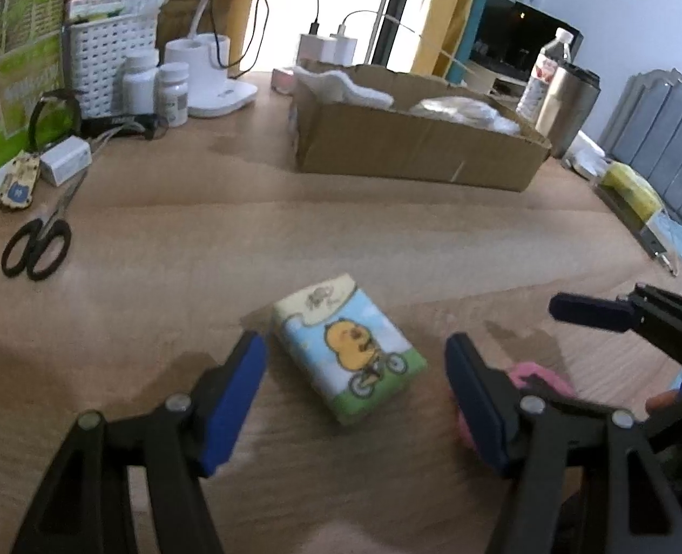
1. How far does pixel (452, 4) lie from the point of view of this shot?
0.743 m, roughly.
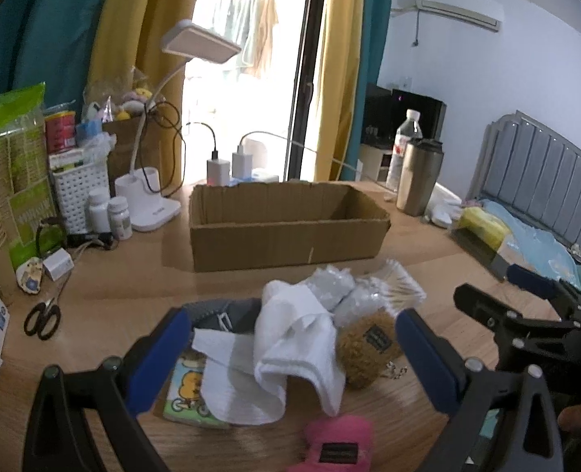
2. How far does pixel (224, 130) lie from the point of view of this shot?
1.663 m, roughly.
